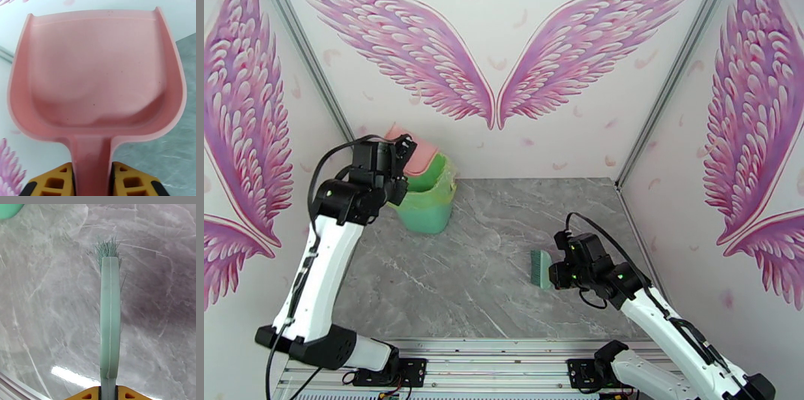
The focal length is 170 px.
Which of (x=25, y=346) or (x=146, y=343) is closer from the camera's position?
(x=146, y=343)

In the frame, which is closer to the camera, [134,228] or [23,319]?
[134,228]

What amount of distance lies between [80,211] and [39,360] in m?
0.302

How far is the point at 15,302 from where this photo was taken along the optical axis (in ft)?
1.100

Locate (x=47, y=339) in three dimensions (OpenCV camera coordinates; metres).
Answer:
(-0.090, 0.066, 0.293)

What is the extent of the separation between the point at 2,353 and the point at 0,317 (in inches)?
3.24

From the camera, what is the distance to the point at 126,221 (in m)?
0.271

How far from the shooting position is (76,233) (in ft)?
0.993

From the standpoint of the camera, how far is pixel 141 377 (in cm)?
22.9

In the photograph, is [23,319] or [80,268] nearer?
[80,268]

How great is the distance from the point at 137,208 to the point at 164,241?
8.3 centimetres

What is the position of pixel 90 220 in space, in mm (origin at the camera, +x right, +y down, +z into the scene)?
(-15, -154, 296)

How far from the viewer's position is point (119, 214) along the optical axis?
0.911ft

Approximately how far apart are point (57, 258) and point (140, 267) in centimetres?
15.3

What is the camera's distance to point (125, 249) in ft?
0.867

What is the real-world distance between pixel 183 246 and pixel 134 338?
162 mm

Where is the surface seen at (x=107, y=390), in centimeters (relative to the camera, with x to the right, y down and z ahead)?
(0.4, 4.4, 7.7)

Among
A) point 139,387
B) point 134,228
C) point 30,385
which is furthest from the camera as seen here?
point 30,385

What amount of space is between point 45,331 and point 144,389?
0.196 m

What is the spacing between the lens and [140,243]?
257 millimetres

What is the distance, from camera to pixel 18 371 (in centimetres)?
31.2

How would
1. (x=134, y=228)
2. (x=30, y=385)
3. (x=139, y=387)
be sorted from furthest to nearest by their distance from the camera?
(x=30, y=385) > (x=134, y=228) > (x=139, y=387)

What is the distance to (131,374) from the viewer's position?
0.770 ft
